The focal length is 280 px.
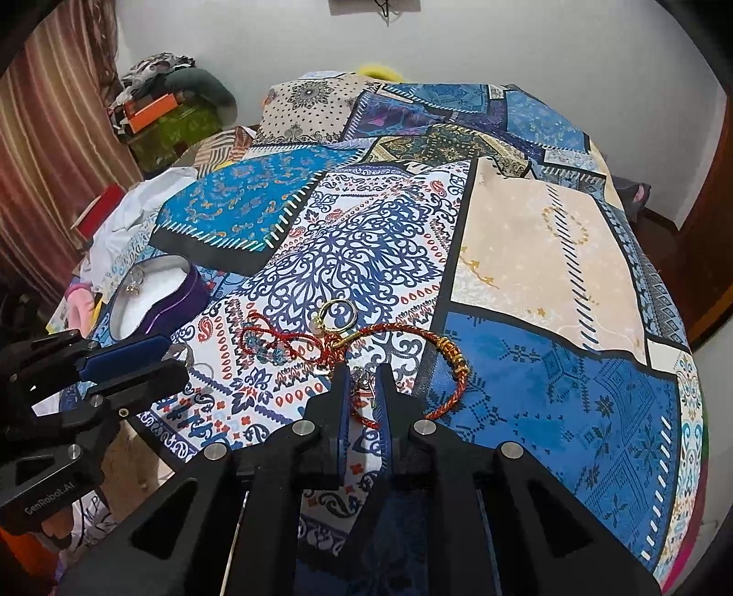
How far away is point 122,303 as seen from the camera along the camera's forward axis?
0.662 feet

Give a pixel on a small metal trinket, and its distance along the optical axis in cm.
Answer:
(362, 379), 12.8 cm

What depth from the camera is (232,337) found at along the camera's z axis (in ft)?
0.509

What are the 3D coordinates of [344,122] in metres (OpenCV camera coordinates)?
(-0.025, -0.375, 0.500)

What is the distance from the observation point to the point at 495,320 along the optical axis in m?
0.139

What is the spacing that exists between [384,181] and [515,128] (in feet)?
1.404

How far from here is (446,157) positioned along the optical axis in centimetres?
34.9

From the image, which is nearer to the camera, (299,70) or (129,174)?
(299,70)

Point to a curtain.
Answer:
(54, 151)

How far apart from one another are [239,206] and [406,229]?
215 millimetres

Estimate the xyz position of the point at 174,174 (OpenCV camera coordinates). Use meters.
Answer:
(-0.652, -0.462, 0.783)

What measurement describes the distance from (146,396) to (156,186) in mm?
967

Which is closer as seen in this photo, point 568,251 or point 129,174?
point 568,251

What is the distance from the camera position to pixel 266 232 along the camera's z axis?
0.264 m

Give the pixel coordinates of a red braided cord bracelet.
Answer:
(439,339)

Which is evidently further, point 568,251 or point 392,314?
point 568,251

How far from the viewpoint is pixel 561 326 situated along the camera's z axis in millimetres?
139

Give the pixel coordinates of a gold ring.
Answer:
(336,316)

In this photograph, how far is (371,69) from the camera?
40.56 inches

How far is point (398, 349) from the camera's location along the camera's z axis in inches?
5.36

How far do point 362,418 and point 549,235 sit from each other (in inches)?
8.56
